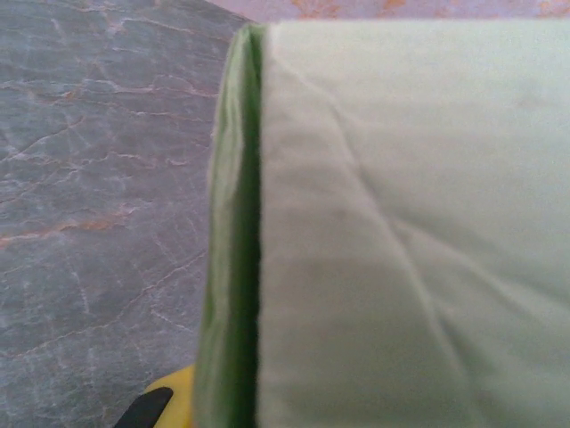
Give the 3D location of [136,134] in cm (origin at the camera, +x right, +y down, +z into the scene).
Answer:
(-9.4, -5.2, 22.7)

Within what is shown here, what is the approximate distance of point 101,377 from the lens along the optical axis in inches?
6.18

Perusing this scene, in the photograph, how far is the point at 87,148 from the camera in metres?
0.205

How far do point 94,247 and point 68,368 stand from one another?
5.8cm

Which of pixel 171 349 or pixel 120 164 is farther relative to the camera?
pixel 120 164

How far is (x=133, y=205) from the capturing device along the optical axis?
203mm

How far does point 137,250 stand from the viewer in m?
0.193

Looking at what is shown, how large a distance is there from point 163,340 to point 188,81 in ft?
0.640

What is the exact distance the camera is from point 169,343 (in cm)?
17.8

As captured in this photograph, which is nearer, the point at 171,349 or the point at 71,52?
the point at 171,349

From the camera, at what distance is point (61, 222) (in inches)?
7.04

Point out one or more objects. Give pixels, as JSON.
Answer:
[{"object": "folded card", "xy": [402, 224]}]

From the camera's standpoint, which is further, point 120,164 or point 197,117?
point 197,117

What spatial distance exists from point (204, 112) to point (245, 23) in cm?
14.9

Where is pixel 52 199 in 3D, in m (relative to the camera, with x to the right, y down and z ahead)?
(-0.119, -0.008, 0.182)

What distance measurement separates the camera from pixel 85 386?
6.00 inches

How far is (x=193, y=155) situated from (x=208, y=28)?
0.151m

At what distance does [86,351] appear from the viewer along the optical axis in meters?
0.159
